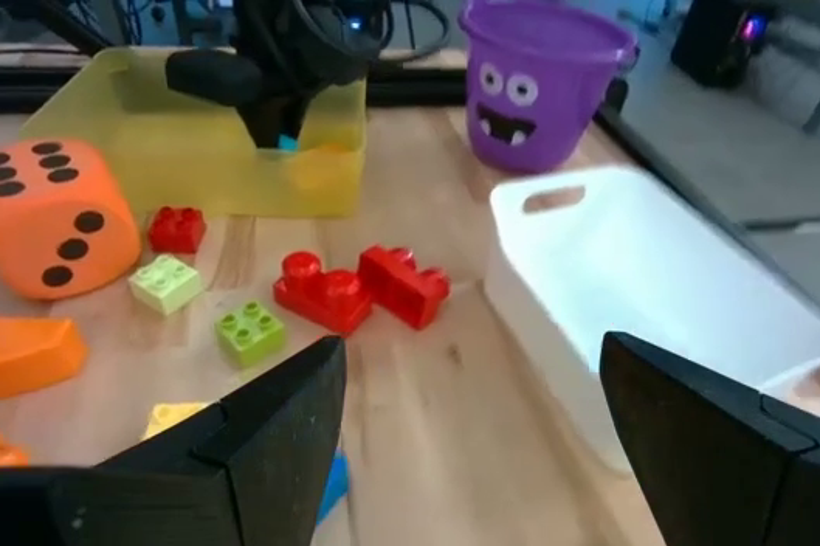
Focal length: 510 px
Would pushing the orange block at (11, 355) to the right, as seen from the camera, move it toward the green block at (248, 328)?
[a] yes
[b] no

a

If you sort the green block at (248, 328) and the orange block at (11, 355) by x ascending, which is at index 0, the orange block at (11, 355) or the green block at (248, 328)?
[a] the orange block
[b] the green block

a

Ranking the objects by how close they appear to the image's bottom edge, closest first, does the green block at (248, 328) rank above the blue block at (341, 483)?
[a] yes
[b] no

b

